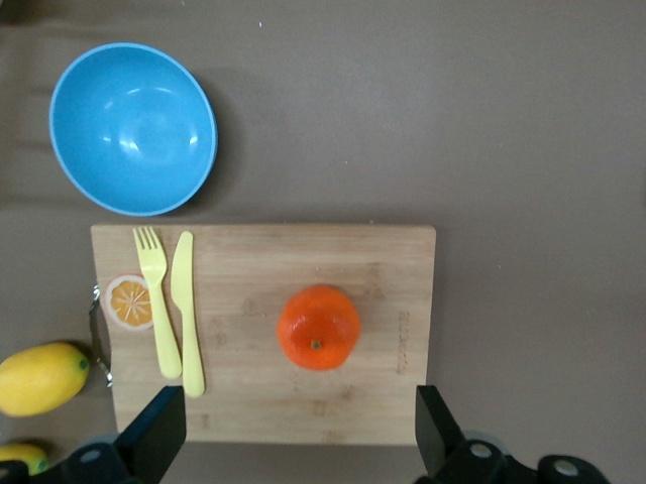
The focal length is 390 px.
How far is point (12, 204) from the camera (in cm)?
38.3
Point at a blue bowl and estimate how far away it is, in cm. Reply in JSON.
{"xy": [133, 130], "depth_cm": 35.3}
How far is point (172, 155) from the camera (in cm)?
35.9
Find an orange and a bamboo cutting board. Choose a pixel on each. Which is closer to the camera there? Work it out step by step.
Orange: pixel (319, 323), depth ≈ 33.0 cm
Bamboo cutting board: pixel (258, 398), depth ≈ 40.8 cm
Depths: 33.0 < 40.8
Answer: orange
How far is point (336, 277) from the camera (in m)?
0.377
